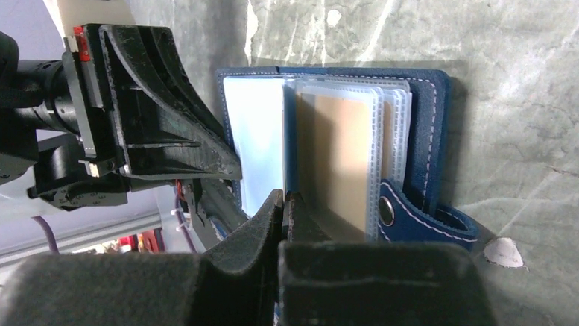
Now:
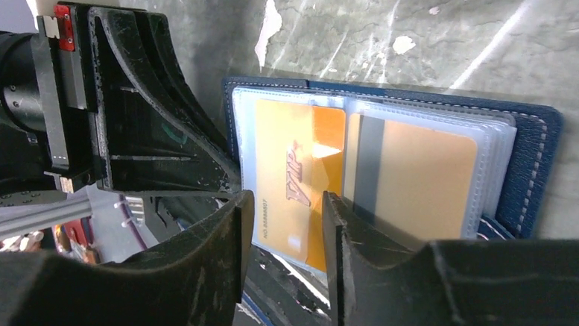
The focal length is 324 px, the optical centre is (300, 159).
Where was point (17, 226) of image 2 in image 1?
[105, 234]
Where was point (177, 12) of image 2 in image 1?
[198, 32]
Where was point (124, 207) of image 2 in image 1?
[179, 214]
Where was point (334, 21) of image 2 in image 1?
[288, 10]
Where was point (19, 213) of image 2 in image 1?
[106, 223]
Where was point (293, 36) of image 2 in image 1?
[266, 32]
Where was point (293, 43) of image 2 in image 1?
[266, 38]
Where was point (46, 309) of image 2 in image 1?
on the gripper
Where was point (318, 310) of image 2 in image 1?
hidden
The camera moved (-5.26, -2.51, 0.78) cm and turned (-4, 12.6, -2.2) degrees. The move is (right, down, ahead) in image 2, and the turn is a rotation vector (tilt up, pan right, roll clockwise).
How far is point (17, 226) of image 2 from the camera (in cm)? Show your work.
In image 1: (105, 234)
Lens distortion: small
With the camera's turn undone = (105, 234) rotated by (4, -12.6, 2.2) degrees = (-8, 212)
Shift in x = -8 - 17 = -25 px
Pixels from centre = -8 - 300 = -308 px
Depth = (focal length * move right - pixels from centre * move ahead) / shift = (324 * (-5.26) - (-308) * 0.78) / (-25) = (-1704.24 - (-240.24)) / (-25) = -1464 / (-25) = 58.6 cm
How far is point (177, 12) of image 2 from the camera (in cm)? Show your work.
In image 1: (198, 32)
Lens distortion: small
With the camera's turn undone = (198, 32) rotated by (4, -12.6, 2.2) degrees = (114, -16)
Shift in x = 114 - 177 = -63 px
Pixels from centre = 114 - 300 = -186 px
Depth = (focal length * move right - pixels from centre * move ahead) / shift = (324 * (-5.26) - (-186) * 0.78) / (-63) = (-1704.24 - (-145.08)) / (-63) = -1559.16 / (-63) = 24.7 cm
